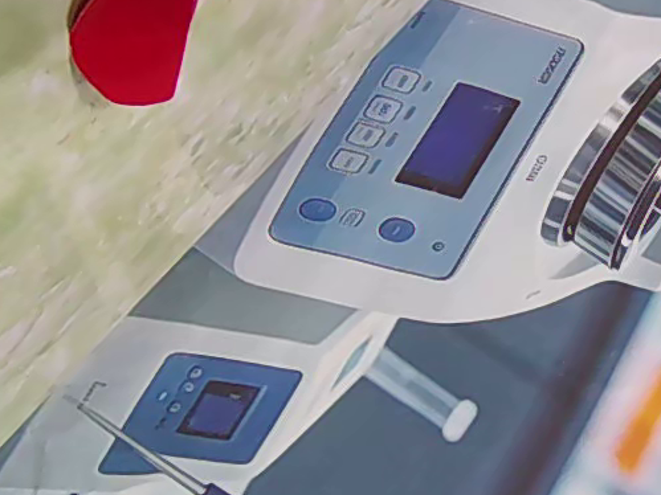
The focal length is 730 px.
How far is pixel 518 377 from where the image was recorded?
61.1 centimetres

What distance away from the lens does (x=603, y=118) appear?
724 mm

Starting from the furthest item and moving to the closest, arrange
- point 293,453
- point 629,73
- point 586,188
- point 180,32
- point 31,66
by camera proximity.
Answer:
1. point 629,73
2. point 586,188
3. point 293,453
4. point 180,32
5. point 31,66

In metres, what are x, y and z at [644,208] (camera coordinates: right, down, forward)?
(0.313, -0.042, 0.686)

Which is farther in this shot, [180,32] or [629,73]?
[629,73]

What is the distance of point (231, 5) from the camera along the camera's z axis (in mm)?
368

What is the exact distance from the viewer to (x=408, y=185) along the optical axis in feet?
2.218

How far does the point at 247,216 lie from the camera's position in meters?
0.654

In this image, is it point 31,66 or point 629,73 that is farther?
point 629,73

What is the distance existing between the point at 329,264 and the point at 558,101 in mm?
295

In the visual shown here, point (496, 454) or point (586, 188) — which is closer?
point (496, 454)

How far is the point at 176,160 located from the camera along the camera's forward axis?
442 millimetres

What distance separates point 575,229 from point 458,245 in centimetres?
11.8

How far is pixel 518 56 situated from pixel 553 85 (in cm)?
4.6

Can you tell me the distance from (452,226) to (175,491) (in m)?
0.318

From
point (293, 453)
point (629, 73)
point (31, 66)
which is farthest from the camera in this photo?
point (629, 73)

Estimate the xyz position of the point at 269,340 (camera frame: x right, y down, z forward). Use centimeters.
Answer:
(-4.6, 7.7, 61.5)

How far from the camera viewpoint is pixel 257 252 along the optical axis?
0.643 metres

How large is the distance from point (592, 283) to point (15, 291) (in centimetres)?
47.0

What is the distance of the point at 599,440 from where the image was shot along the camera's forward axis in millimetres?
592

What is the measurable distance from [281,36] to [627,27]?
49.8 cm

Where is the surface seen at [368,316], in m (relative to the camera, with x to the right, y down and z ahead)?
(0.035, 0.060, 0.626)

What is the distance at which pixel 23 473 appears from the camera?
576 mm
